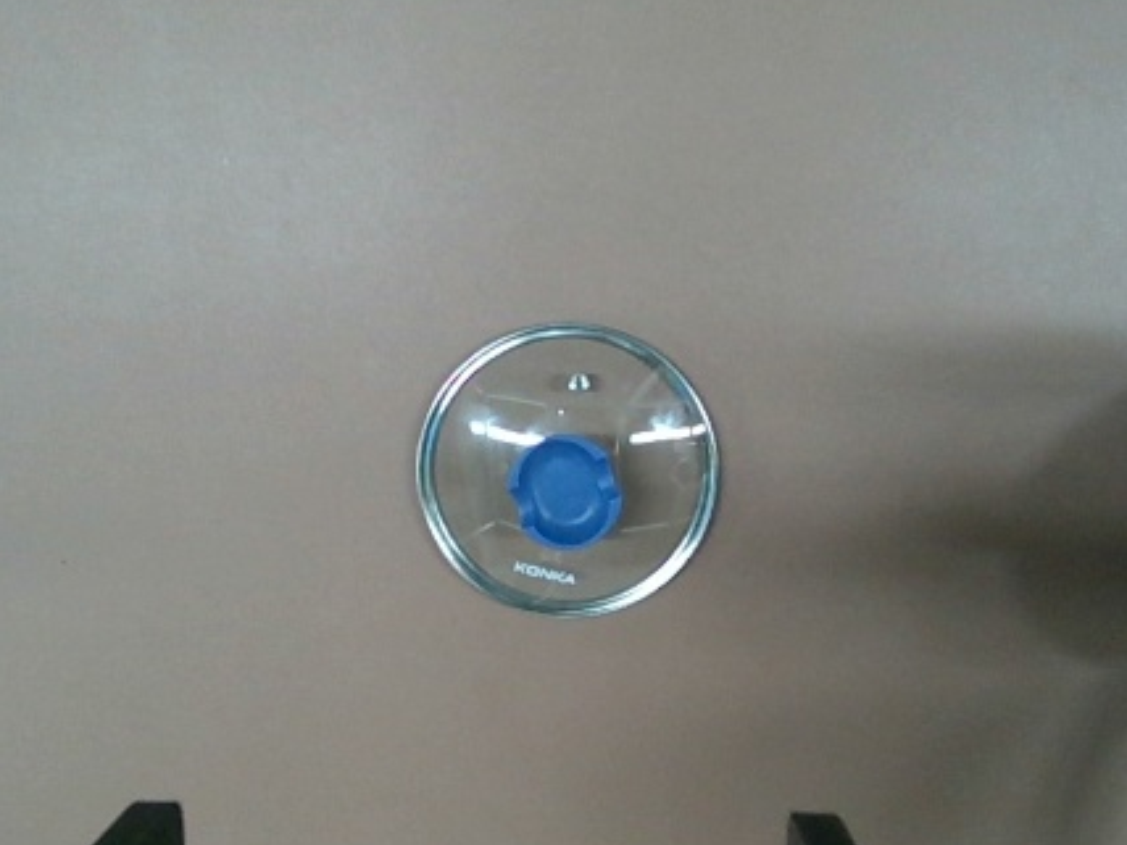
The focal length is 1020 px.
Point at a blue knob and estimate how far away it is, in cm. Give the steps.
Position in the image: (562, 485)
Opposite edges: (547, 438), (582, 545)
Apparent size = sqrt((582 - 547)^2 + (545 - 438)^2) = 113 px
Physical size: about 6.0 cm
Depth = focal length * physical size / apparent size = 1020 * 6.0 / 113 = 54.2 cm
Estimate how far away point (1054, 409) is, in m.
0.577
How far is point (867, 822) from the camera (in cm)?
63.3
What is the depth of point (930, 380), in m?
0.576
